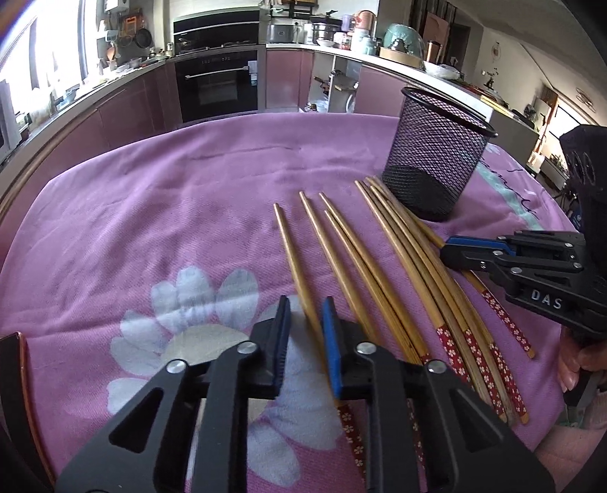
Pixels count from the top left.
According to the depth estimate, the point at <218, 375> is 6.2 cm from the camera.
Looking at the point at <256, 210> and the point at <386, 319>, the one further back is the point at <256, 210>.
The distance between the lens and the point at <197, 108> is 175.1 cm.
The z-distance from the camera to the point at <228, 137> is 24.0 cm.
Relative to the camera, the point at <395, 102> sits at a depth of 86.3 cm.
